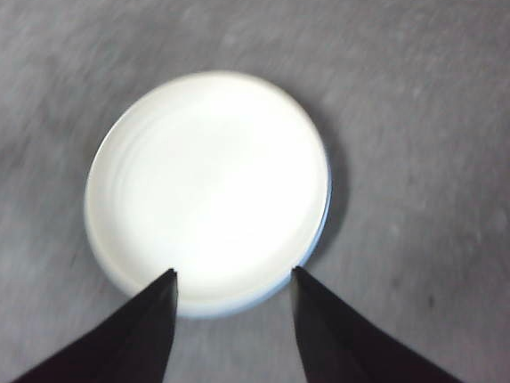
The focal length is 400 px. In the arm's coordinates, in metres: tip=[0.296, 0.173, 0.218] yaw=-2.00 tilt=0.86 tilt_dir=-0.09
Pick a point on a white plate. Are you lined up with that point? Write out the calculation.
White plate: at (206, 191)
Spot straight below the gripper: (330, 332)
Offset right in the picture ~ -0.091 m
Offset up in the picture ~ 0.115 m
Picture right, in the arm's axes = (cos(yaw), sin(yaw)) = (cos(-2.00), sin(-2.00)) = (-0.416, -0.909)
Picture up, in the arm's axes = (-sin(yaw), cos(yaw)) = (0.909, -0.416)
Move = offset right * picture right + offset up * picture up = -0.091 * (-0.416, -0.909) + 0.115 * (0.909, -0.416) = (0.142, 0.035) m
Target = tip + move = (0.296, 0.173) + (0.142, 0.035) = (0.438, 0.208) m
Distance to move = sqrt(0.142**2 + 0.035**2) = 0.146 m
Lined up (within 0.02 m)? 0.146 >= 0.02, so no
